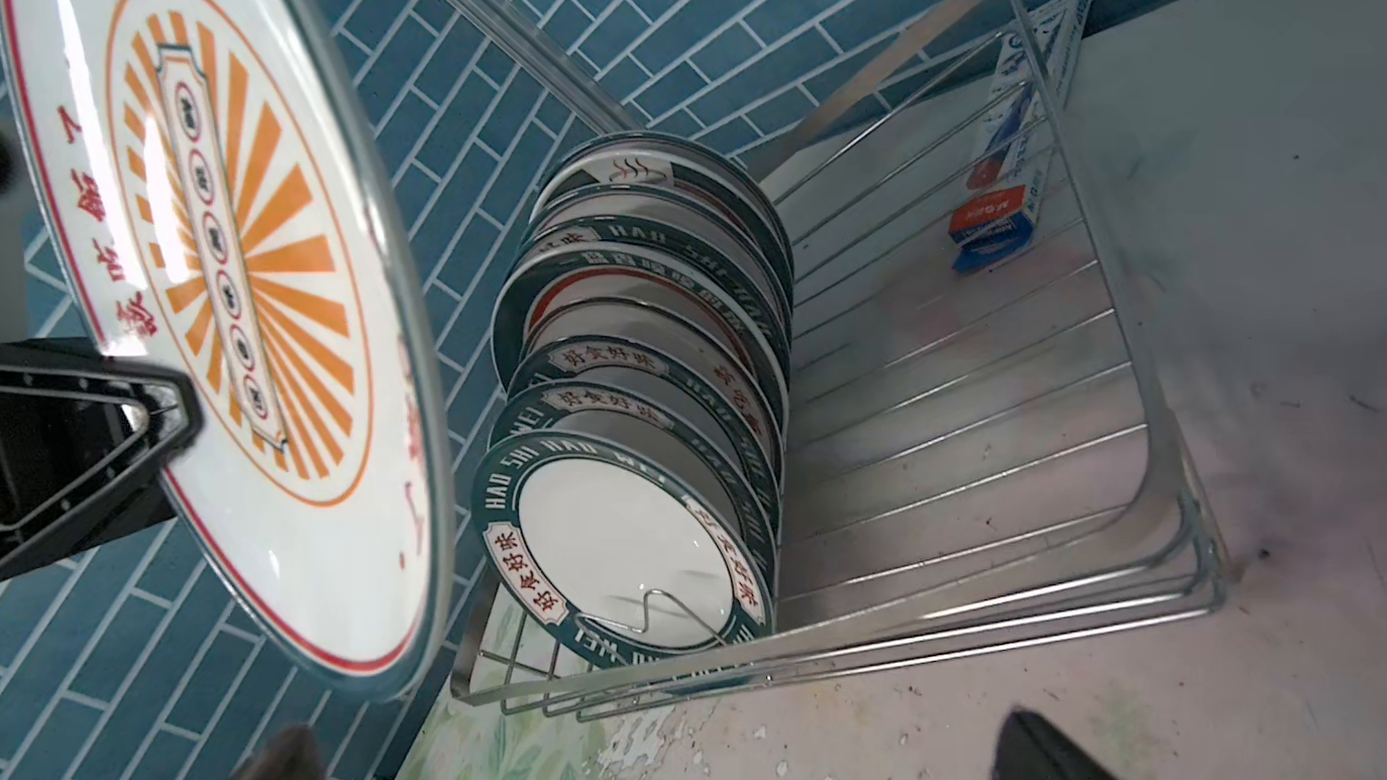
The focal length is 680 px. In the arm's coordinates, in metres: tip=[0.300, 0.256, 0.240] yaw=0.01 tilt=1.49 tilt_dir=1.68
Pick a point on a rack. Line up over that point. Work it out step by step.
Rack: pixel (975, 402)
Going straight down, the gripper lands: below the image
Offset right in the image ~ 0.024 m
Offset up in the image ~ 0.243 m
Image right, in the arm's axes = (cos(yaw), sin(yaw)) = (cos(0.01), sin(0.01)) = (1.000, 0.010)
Image up, in the arm's axes = (-sin(yaw), cos(yaw)) = (-0.010, 1.000)
Move = offset right * image right + offset up * image up = 0.024 * (1.000, 0.010) + 0.243 * (-0.010, 1.000) = (0.022, 0.243) m
Target = tip + move = (0.300, 0.256) + (0.022, 0.243) = (0.322, 0.499) m
Distance to move = sqrt(0.022**2 + 0.243**2) = 0.244 m
Lined up already (within 0.02 m)? 0.244 >= 0.02, so no
